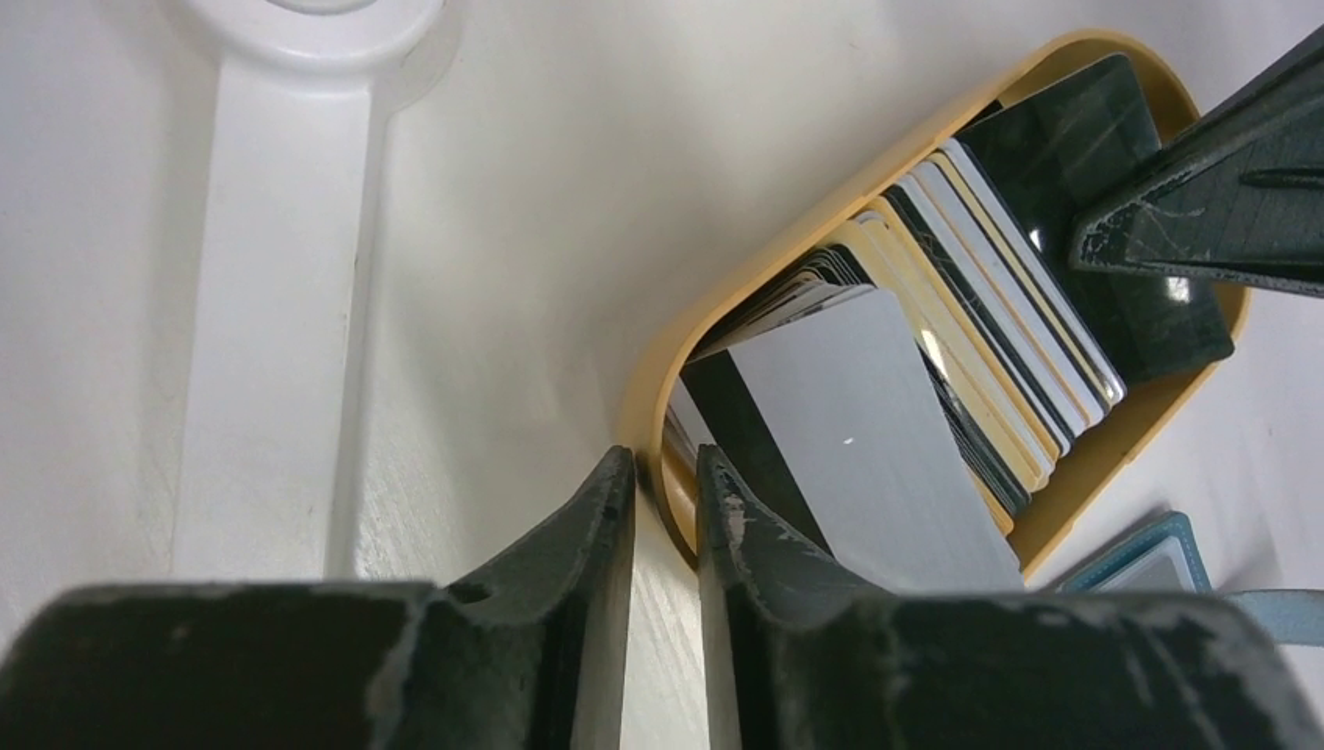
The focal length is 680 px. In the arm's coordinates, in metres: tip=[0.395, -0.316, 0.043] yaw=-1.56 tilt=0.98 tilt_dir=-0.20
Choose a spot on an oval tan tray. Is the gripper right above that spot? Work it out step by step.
Oval tan tray: at (1118, 438)
Where the gripper would land: (664, 461)
Gap right in the image ≈ 0.125 m
Gap up in the image ≈ 0.004 m
Image right, in the arm's axes = (cos(yaw), sin(yaw)) = (cos(-1.56), sin(-1.56)) = (0.011, -1.000)
Image up, in the arm's axes = (-sin(yaw), cos(yaw)) = (1.000, 0.011)
Move = gap right × image right + gap up × image up = 0.125 × (0.011, -1.000) + 0.004 × (1.000, 0.011) = (0.005, -0.125) m
New position = tip + move = (0.395, -0.316) + (0.005, -0.125) = (0.400, -0.441) m
Distance to move = √(0.005² + (-0.125)²) = 0.125 m
Lined up (within 0.02 m)? 0.125 ≥ 0.02, so no
